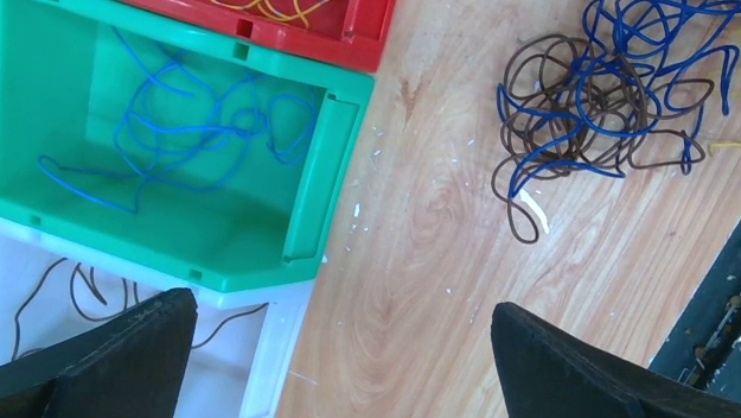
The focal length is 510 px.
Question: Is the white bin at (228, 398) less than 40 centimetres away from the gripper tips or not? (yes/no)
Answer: Yes.

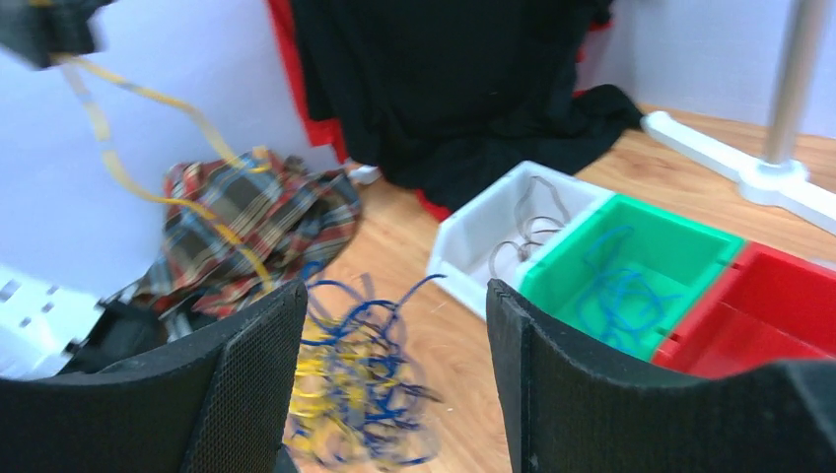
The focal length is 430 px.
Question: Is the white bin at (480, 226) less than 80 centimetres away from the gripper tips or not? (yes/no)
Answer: Yes.

